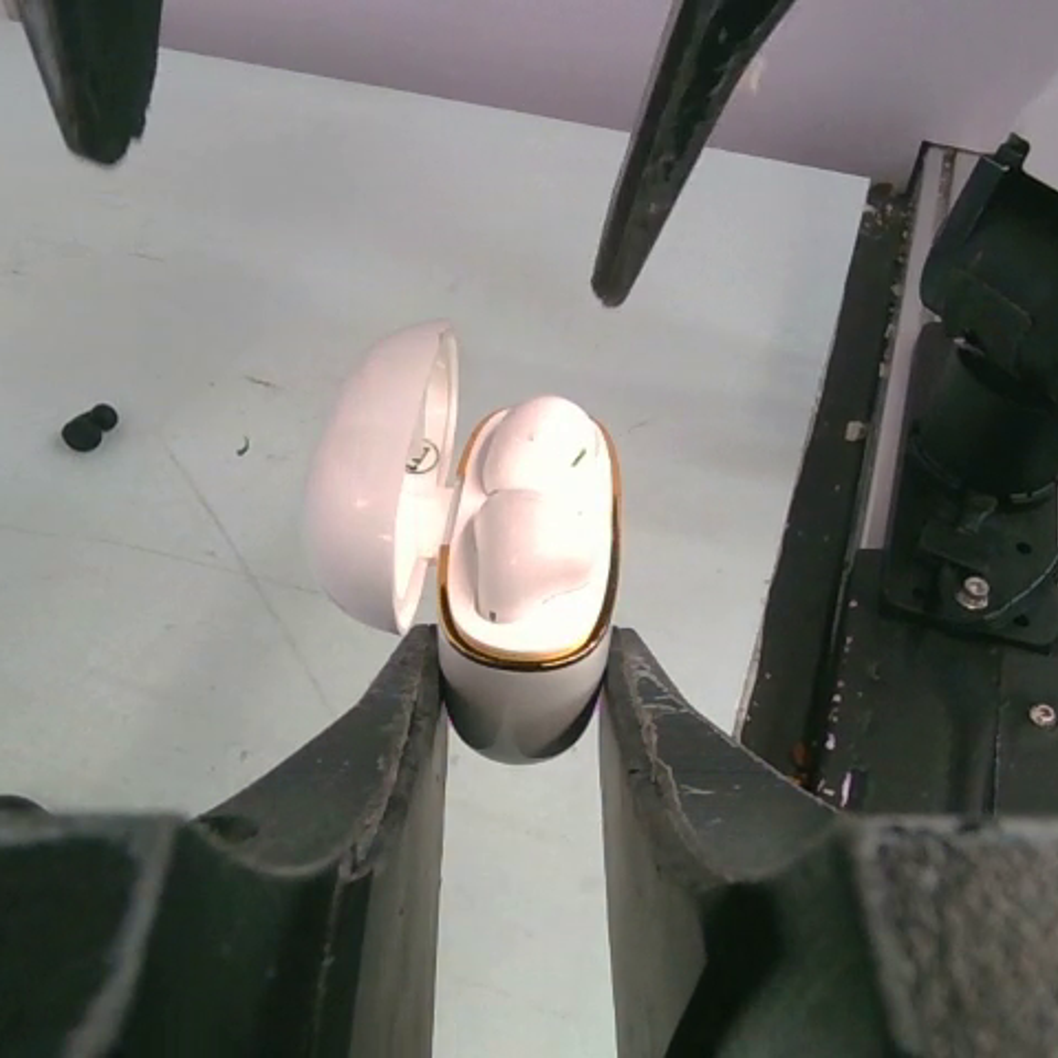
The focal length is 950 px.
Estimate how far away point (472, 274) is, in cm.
54.1
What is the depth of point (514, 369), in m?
0.49
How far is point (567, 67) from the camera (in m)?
0.68
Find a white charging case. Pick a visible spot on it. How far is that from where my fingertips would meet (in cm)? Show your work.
Where the fingertips would meet: pixel (533, 644), depth ≈ 14.9 cm
White charging case: pixel (402, 512), depth ≈ 10.9 cm
Ahead = object depth − fingertip depth = 10.9 − 14.9 = -4.0 cm
Right of the fingertips ≈ -1.4 cm
Down from the fingertips ≈ -2.0 cm
Straight-line distance = √(ahead² + right² + down²) = √((-4.0)² + (-1.4)² + (-2.0)²) = 4.7 cm
